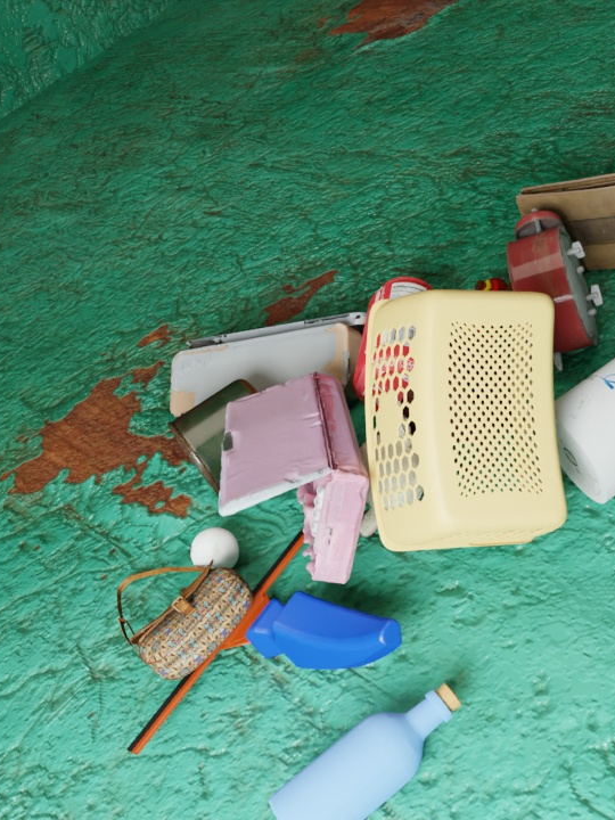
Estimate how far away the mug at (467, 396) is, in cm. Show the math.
Endpoints: (466, 322), (466, 492)
True size ≈ 14.4 cm
Apparent size = 492 − 322 = 170 px
Focal length ≈ 1050 px
Depth = focal length × true size / apparent size = 1050 × 14.4 / 170 = 88.9 cm
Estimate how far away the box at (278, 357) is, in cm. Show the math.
Endpoints: (170, 381), (359, 344)
True size ≈ 19.8 cm
Apparent size = √((359 − 170)² + (381 − 344)²) = 193 px
Depth = focal length × true size / apparent size = 1050 × 19.8 / 193 = 107.7 cm
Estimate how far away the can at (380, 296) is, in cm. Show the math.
Endpoints: (421, 279), (353, 389)
True size ≈ 12.1 cm
Apparent size = √((421 − 353)² + (389 − 279)²) = 129 px
Depth = focal length × true size / apparent size = 1050 × 12.1 / 129 = 98.5 cm
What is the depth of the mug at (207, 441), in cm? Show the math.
Endpoints: (181, 446), (257, 392)
True size ≈ 8.7 cm
Apparent size = √((257 − 181)² + (446 − 392)²) = 93 px
Depth = focal length × true size / apparent size = 1050 × 8.7 / 93 = 98.2 cm
